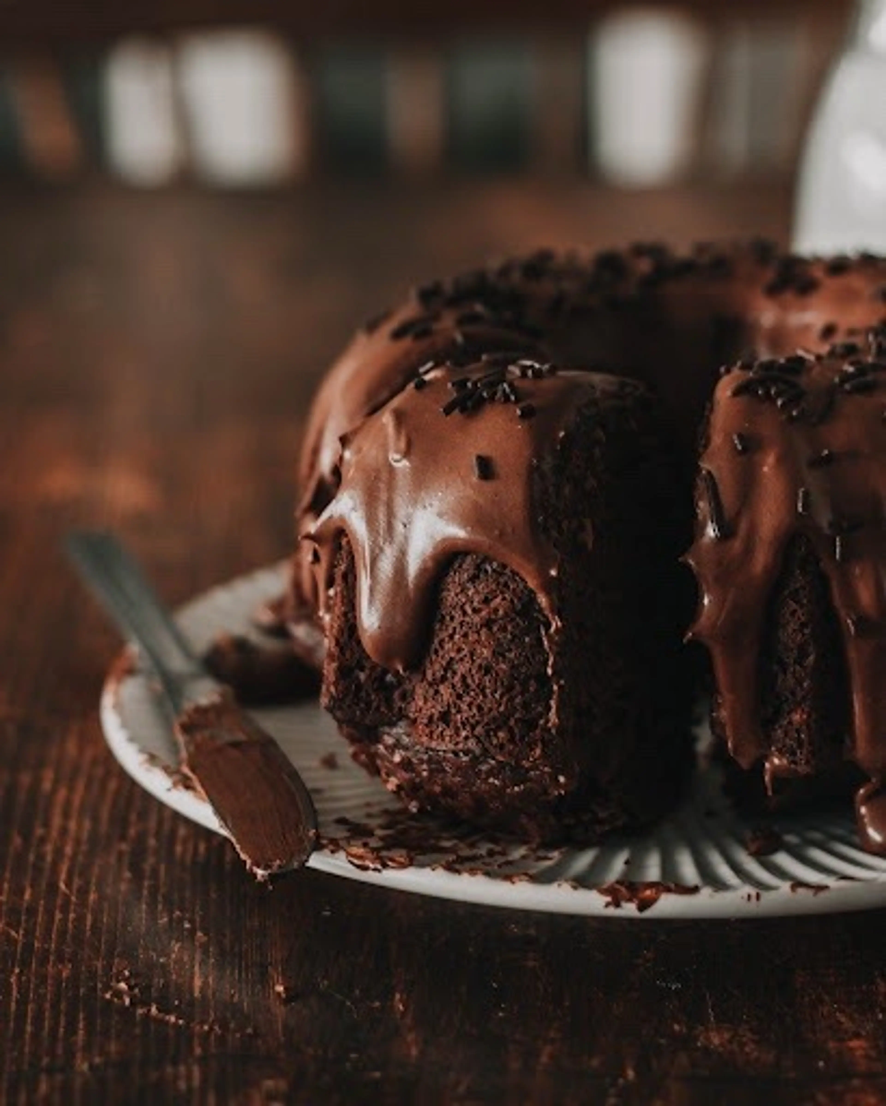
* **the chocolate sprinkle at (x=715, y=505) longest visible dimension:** 0.013m.
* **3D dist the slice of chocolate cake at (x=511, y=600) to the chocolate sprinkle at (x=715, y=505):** 0.041m.
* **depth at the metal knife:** 0.592m.
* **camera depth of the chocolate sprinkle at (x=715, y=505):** 0.537m.
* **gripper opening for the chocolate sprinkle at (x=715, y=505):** 0.003m.
